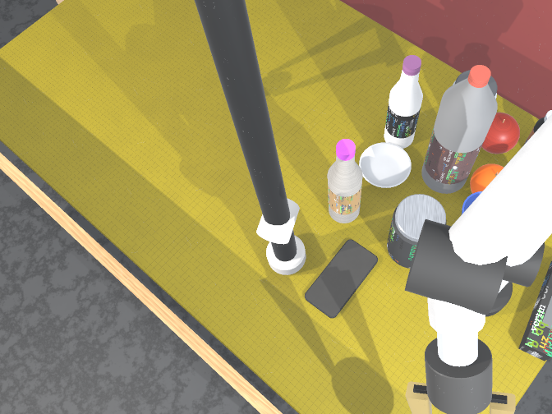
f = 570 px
> Depth-wise, the jar at (411, 226) or the bowl at (385, 165): which comes first?
jar
> Work out how far the bottle at (459, 131) is from the camera's viewpoint. (Unit: cm) Digits only.
88.5
> What distance is pixel (437, 147) from the camera at? (Unit: cm) Digits only.
96.4
> Which object has the greater depth, pixel (411, 352) or pixel (301, 107)?
pixel (301, 107)
> the depth at pixel (542, 77)? (Unit: cm) Digits only.
138.4
> How far off is pixel (522, 104) from whoever took this picture? (Unit: cm) Digits only.
150.4
